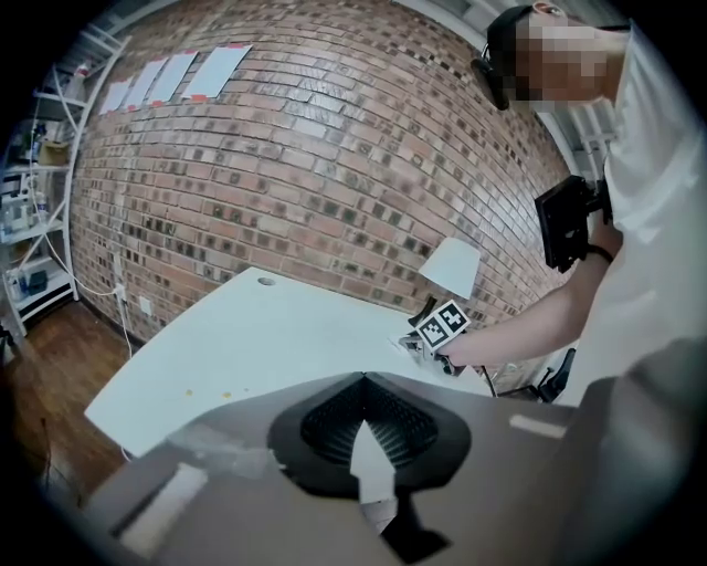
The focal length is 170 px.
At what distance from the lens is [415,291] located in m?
0.717

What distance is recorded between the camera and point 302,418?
2.05 inches

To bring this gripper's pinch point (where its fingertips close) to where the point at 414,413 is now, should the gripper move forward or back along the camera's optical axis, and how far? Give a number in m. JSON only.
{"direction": "back", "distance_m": 0.051}

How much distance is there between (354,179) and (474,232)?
1.921 feet

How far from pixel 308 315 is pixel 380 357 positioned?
0.690 ft

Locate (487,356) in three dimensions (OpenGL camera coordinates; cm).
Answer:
(24.2, -12.8, -25.4)

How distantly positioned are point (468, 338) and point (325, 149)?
0.677m

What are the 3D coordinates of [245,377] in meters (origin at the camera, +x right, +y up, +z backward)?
(-0.163, -0.131, -0.200)

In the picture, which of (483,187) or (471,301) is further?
(471,301)

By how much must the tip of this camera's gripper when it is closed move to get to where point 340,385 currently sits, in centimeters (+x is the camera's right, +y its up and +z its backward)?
(-1.7, 0.0, 2.5)

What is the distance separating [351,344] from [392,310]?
37.5cm

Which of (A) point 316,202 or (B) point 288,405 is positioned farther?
(A) point 316,202

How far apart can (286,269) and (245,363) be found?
42.3cm

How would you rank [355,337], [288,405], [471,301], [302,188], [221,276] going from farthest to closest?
1. [471,301]
2. [221,276]
3. [302,188]
4. [355,337]
5. [288,405]

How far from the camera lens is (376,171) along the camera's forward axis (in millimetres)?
519

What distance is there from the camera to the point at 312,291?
1.897 feet

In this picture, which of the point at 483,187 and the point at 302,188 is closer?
the point at 302,188

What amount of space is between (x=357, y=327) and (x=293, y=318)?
0.180m

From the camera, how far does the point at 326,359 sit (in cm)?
30.8

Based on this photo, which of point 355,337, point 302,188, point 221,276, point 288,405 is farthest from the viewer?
point 221,276

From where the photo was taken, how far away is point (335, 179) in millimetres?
509

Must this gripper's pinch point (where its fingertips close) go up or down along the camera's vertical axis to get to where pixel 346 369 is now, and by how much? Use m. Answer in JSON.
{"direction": "down", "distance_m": 0.104}

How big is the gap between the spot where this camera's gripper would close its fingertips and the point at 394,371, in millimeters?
281

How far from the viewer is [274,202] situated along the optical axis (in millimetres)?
500

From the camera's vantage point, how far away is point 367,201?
1.813ft

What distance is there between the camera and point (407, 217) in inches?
23.44

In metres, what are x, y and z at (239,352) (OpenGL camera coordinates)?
(-0.196, -0.106, -0.233)
